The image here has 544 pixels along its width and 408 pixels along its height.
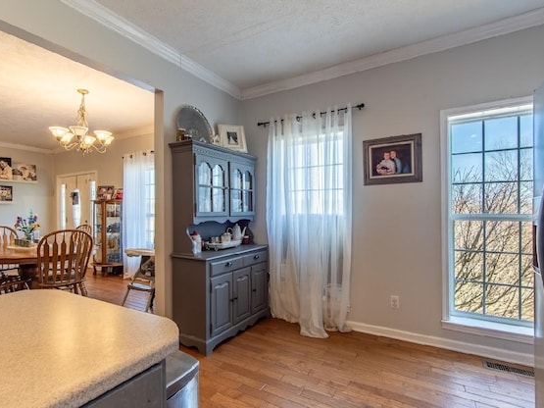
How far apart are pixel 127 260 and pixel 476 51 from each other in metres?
5.61

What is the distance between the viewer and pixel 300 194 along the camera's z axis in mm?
3084

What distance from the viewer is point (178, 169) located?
8.85 ft

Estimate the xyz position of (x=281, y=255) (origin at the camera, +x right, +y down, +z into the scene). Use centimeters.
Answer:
(11, 56, 319)

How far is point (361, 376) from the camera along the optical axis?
6.93 ft

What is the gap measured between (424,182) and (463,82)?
88 centimetres

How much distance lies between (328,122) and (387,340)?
84.5 inches

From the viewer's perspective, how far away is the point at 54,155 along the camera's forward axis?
21.8 feet

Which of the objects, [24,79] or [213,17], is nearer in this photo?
[213,17]

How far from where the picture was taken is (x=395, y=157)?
2719mm

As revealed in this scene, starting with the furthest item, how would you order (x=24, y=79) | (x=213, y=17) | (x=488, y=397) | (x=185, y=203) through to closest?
1. (x=24, y=79)
2. (x=185, y=203)
3. (x=213, y=17)
4. (x=488, y=397)

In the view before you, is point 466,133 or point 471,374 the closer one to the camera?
point 471,374

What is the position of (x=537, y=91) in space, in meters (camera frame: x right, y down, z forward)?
(1.25, -0.53, 1.36)

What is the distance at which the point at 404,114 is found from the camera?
2.69 meters

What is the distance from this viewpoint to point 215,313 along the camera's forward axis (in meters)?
2.55

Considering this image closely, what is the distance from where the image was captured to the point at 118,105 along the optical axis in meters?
3.95

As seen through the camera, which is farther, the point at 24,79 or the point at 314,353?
the point at 24,79

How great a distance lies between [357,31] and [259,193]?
6.17 feet

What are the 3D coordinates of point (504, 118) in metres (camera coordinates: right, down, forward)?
(1.91, -0.70, 2.38)

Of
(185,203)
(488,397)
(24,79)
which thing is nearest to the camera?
(488,397)

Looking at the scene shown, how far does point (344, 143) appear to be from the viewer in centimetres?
288

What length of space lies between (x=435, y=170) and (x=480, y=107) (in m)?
0.59

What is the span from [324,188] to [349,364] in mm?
1550
